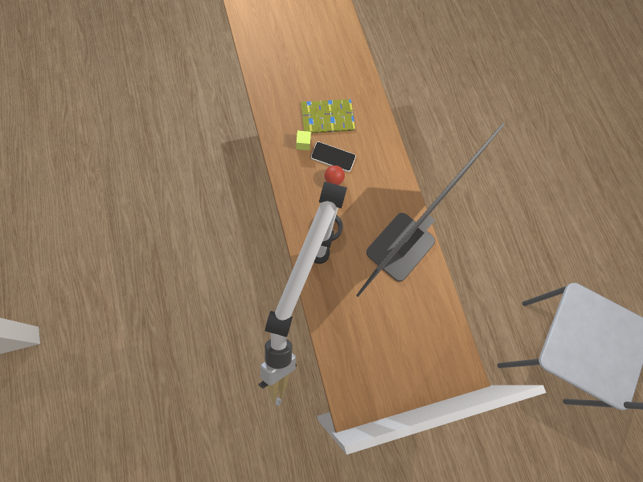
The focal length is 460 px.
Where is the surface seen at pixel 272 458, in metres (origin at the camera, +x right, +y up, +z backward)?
(-0.237, -1.059, -2.237)

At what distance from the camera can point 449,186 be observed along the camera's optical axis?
46.90 inches

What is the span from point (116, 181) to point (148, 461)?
1.50 metres

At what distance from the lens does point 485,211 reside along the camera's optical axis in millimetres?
2711

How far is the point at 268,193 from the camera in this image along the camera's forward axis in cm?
265.4

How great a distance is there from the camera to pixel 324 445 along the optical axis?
7.447 feet

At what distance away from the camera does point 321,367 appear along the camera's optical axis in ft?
4.95

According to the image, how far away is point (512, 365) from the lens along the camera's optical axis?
227.9 cm

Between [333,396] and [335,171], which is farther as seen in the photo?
[335,171]

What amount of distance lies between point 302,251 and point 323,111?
2.700 ft

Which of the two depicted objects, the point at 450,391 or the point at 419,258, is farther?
the point at 419,258

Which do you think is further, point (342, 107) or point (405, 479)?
point (405, 479)

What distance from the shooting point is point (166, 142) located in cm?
270.7

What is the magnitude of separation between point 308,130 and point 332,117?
11.1 cm

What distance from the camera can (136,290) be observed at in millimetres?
2436

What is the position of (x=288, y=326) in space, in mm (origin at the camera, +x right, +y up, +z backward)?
(-85, -218, -1170)

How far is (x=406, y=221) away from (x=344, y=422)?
72.2 cm
